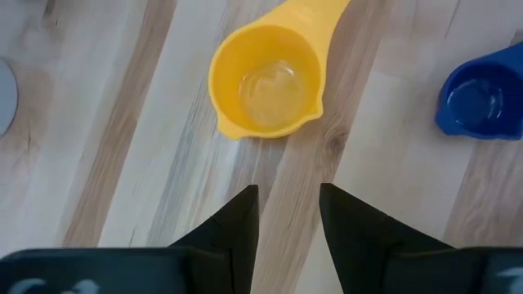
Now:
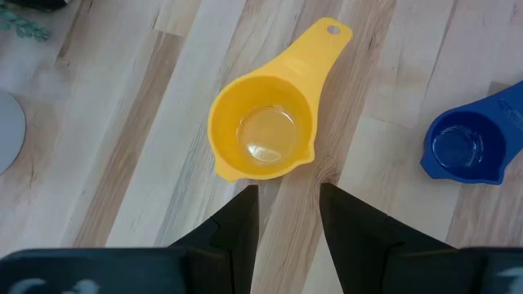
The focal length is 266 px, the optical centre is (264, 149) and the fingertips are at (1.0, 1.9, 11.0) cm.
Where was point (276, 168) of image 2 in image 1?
[282, 125]
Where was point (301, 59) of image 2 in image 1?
[308, 4]
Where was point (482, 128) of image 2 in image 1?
[504, 81]
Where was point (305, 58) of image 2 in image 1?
[312, 3]
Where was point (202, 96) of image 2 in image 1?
[201, 54]
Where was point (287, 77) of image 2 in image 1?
[292, 25]
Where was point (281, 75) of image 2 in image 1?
[286, 24]
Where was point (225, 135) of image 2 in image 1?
[227, 91]
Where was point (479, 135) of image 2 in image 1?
[499, 88]
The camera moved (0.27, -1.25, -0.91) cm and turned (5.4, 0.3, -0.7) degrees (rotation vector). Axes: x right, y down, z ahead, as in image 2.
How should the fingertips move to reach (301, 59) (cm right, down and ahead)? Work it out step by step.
Match in image 1: (308, 4)
Lens distortion: small
Without the rotation = (308, 4) rotated by (-5.4, -0.3, 0.7) degrees = (306, 36)
Parallax in y = 36 - 59 = -23 px
Pixels from centre = 36 - 149 = -113 px
Depth = (focal length * move down - pixels from centre * move ahead) / parallax = (266 * (-1.25) - (-113) * (-0.91)) / (-23) = (-332.5 - 102.83) / (-23) = -435.33 / (-23) = 18.9 cm
Right of the camera = (x - centre x) * depth / focal length = (301 - 264) * 18.9 / 266 = 2.6 cm
Down from the camera = (y - centre y) * depth / focal length = (59 - 149) * 18.9 / 266 = -6.4 cm
From the fingertips = (right, down, depth) - fingertips = (2.6, -6.4, 18.9) - (1.0, 1.9, 11.0) = (1.6, -8.3, 7.9) cm
Between the fingers? no
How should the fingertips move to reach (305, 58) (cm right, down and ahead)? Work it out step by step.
Match in image 1: (312, 3)
Lens distortion: small
Without the rotation = (312, 3) rotated by (-5.4, -0.3, 0.7) degrees = (310, 35)
Parallax in y = 35 - 58 = -23 px
Pixels from centre = 35 - 149 = -114 px
Depth = (focal length * move down - pixels from centre * move ahead) / parallax = (266 * (-1.25) - (-114) * (-0.91)) / (-23) = (-332.5 - 103.74) / (-23) = -436.24 / (-23) = 19.0 cm
Right of the camera = (x - centre x) * depth / focal length = (305 - 264) * 19.0 / 266 = 2.9 cm
Down from the camera = (y - centre y) * depth / focal length = (58 - 149) * 19.0 / 266 = -6.5 cm
From the fingertips = (right, down, depth) - fingertips = (2.9, -6.5, 19.0) - (1.0, 1.9, 11.0) = (1.9, -8.4, 8.0) cm
Between the fingers? no
